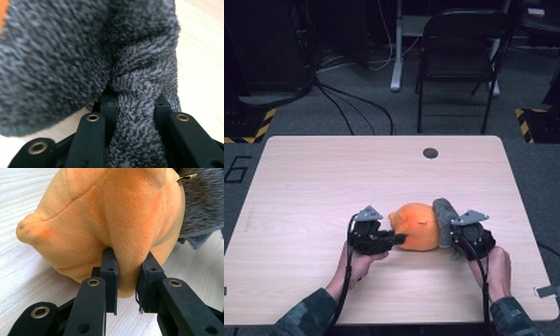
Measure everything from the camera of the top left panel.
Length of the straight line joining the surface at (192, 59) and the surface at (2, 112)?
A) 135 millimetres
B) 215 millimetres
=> B
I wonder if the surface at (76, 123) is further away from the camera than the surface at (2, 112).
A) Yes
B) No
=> A
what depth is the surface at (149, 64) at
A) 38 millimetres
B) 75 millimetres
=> B
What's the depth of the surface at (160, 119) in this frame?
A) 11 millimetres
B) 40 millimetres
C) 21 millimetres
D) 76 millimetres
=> D
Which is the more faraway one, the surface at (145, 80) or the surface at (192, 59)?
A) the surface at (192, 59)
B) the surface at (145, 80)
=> A
